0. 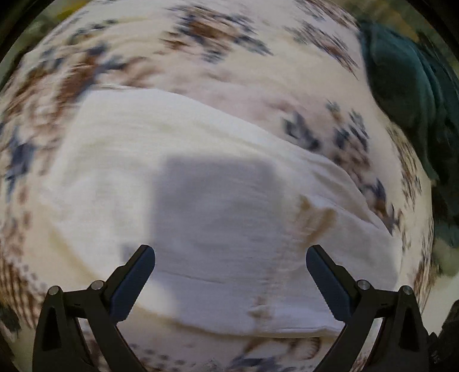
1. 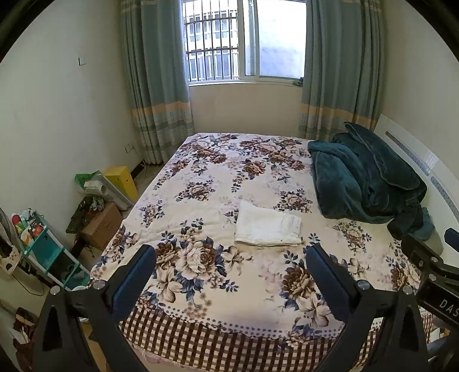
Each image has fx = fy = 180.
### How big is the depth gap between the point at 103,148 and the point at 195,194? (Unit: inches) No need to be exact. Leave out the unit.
20

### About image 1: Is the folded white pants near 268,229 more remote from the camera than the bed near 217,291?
yep

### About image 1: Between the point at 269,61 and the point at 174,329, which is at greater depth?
point at 269,61

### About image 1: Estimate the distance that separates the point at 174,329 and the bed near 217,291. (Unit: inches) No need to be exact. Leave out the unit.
9

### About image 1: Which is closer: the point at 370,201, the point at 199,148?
point at 370,201

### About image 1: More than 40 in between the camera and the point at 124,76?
yep

